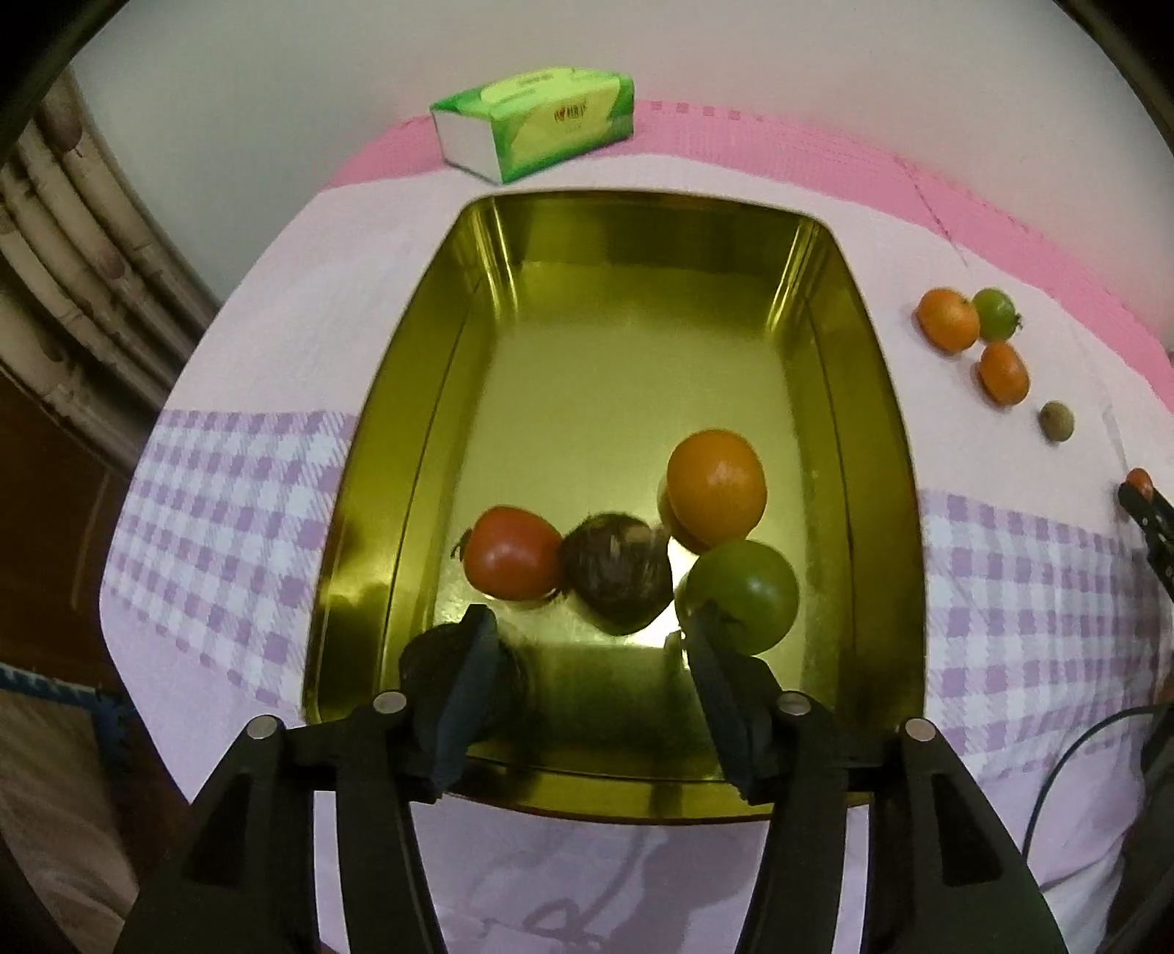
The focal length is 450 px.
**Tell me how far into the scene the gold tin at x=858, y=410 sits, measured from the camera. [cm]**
15.2cm

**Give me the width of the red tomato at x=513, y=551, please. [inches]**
1.2in

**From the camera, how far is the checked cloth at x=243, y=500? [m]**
0.180m

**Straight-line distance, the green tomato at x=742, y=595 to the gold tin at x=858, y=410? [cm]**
9.2cm

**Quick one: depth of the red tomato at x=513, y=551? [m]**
0.137m

